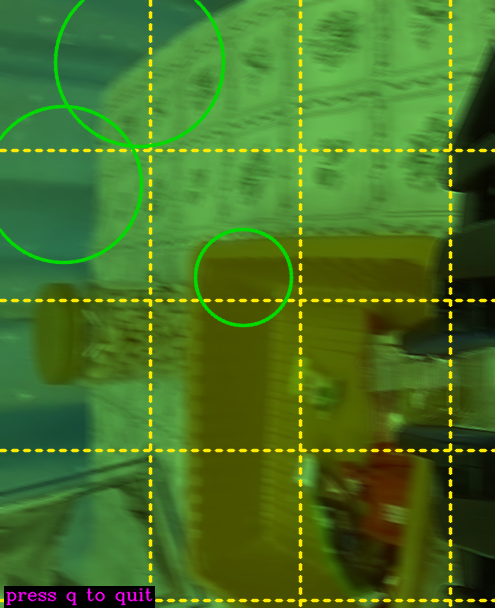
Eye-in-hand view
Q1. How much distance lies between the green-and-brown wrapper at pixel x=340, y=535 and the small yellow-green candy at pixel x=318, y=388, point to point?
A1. 10.2 centimetres

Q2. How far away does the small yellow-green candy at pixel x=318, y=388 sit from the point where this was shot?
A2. 37.6 centimetres

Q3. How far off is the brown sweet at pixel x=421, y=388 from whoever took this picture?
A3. 13.2 centimetres

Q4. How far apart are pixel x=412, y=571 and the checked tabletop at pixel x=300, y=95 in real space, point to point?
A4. 34.5 centimetres

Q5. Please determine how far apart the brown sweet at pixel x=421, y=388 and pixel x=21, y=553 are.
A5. 49.3 centimetres

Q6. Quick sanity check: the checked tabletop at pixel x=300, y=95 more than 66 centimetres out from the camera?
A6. no

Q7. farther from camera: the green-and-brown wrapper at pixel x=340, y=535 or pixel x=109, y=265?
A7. pixel x=109, y=265

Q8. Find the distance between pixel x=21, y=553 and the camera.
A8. 47.7 centimetres

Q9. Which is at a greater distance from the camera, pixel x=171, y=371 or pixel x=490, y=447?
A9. pixel x=171, y=371

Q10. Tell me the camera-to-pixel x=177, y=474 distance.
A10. 55.2 centimetres

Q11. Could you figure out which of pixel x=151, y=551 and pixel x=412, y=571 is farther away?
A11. pixel x=151, y=551

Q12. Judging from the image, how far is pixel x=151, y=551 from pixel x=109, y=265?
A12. 35.9 centimetres

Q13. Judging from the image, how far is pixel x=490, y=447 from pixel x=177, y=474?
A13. 50.8 centimetres

